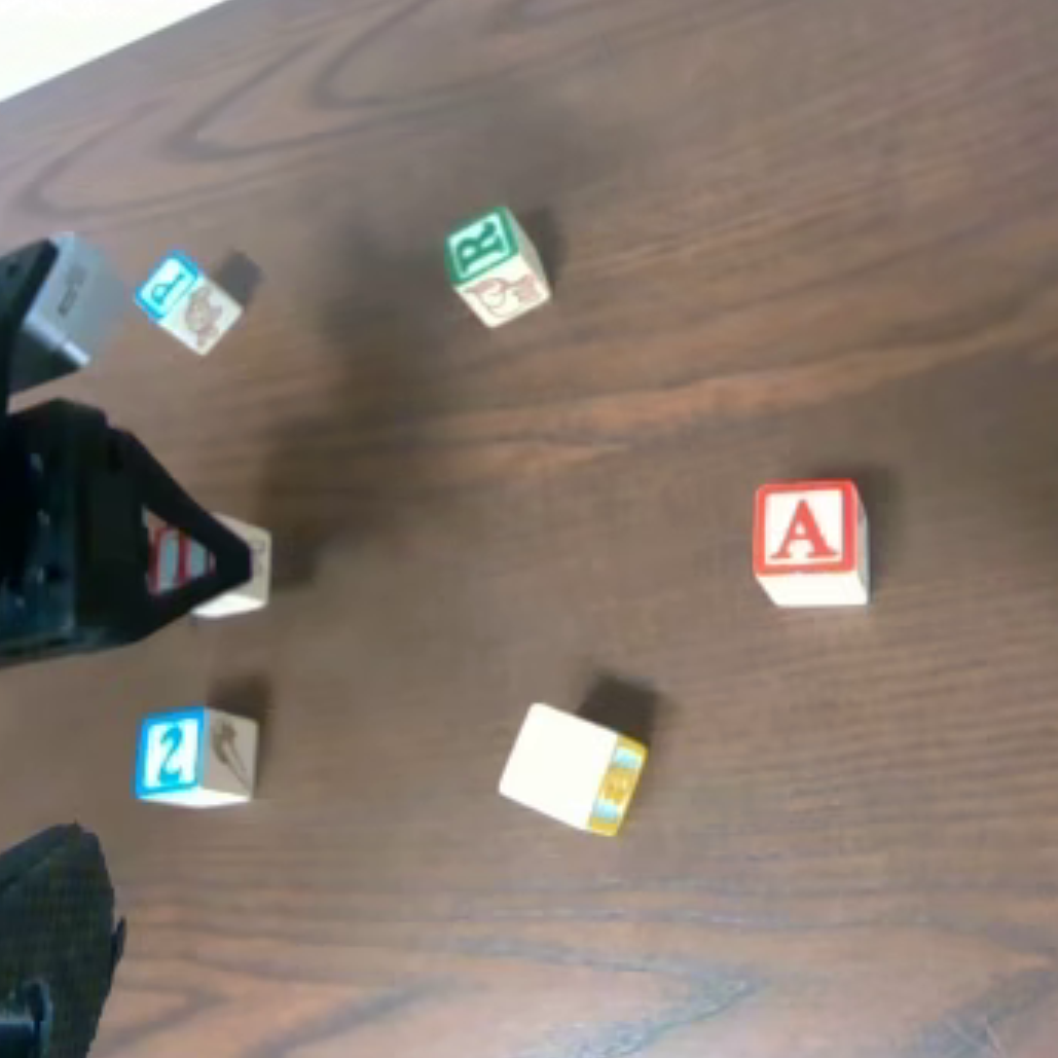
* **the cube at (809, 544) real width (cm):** 3.3
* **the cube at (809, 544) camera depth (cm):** 29.7
